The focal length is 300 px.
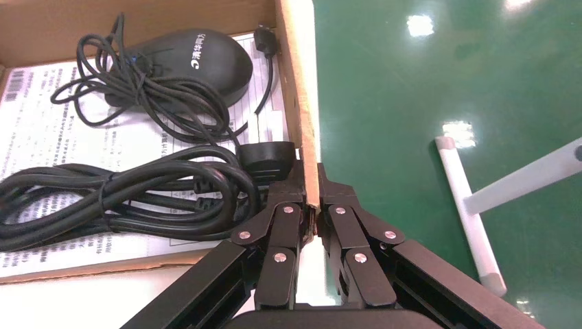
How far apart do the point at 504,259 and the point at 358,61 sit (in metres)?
0.728

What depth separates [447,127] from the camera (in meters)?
0.944

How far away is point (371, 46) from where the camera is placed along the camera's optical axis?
103.3 cm

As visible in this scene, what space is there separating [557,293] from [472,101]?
0.596 meters

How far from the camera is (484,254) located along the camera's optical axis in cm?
75.6

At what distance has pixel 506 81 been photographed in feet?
3.379

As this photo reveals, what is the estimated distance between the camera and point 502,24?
111.6 centimetres

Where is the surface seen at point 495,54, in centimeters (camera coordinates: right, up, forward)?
(72.7, 40.8, 106.5)

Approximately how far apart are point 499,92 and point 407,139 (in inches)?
15.82

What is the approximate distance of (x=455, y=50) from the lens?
1057 mm

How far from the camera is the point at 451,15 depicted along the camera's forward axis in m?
1.112

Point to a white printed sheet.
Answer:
(47, 103)

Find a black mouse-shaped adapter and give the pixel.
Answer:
[199,62]

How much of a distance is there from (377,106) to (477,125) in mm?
330

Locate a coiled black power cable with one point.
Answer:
(124,195)

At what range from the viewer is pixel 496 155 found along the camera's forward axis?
0.929m

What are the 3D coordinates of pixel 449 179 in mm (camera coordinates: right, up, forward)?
(461, -35, 875)
